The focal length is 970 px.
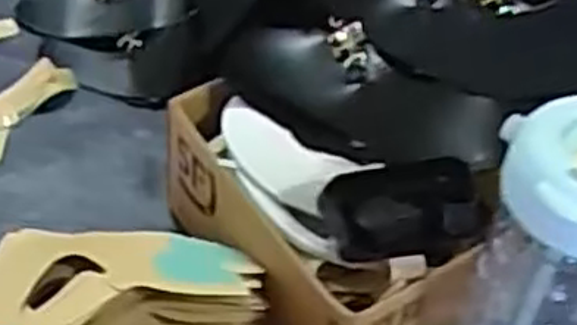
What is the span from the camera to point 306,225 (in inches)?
22.47

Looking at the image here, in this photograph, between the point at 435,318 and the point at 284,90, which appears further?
the point at 284,90

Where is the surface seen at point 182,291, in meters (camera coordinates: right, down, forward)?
(-0.060, 0.073, 0.547)

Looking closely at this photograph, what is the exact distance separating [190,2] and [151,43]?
4.5 cm

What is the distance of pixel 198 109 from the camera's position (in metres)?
0.633

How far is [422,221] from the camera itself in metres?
0.560

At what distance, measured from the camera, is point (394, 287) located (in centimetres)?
52.2

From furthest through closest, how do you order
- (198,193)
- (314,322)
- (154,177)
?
(154,177), (198,193), (314,322)

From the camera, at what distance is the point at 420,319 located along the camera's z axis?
1.843 feet

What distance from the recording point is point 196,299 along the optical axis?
0.551 meters

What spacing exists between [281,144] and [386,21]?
114mm

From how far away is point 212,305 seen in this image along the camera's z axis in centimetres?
55.7

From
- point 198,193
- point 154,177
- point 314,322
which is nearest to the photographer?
point 314,322

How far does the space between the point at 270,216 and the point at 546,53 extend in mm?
208

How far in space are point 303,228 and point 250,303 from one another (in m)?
0.053

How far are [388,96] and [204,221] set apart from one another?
0.146 metres

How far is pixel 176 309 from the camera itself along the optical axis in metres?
0.562

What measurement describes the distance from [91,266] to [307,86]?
0.632 feet

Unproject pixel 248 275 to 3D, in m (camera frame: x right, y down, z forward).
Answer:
(-0.023, 0.065, 0.555)

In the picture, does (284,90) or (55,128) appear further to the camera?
(55,128)

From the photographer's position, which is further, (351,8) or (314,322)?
(351,8)

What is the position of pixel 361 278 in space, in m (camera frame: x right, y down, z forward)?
(0.042, 0.067, 0.556)

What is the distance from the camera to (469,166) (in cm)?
60.2
